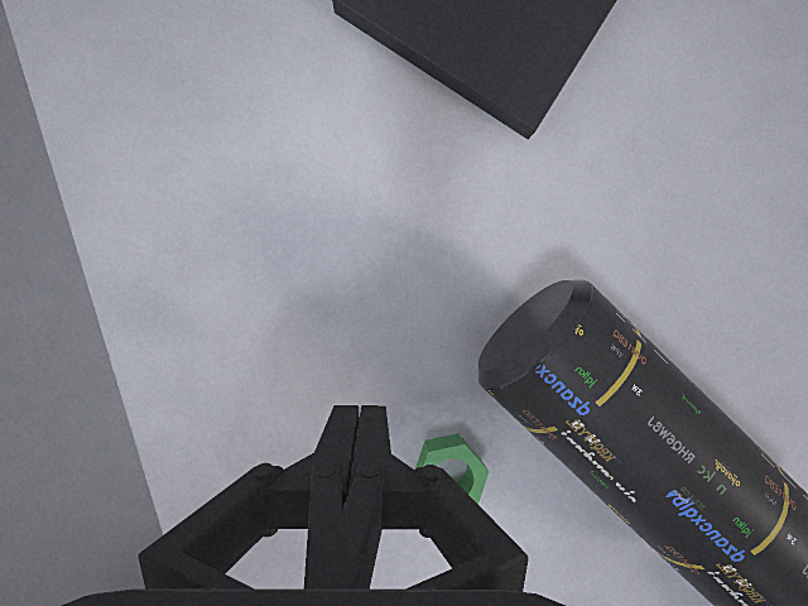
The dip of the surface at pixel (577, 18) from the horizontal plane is 0 degrees.
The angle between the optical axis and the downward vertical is 3 degrees.
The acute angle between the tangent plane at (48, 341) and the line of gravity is 0 degrees.
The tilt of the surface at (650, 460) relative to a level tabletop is 17 degrees.
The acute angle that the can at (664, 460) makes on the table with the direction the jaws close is 42 degrees.
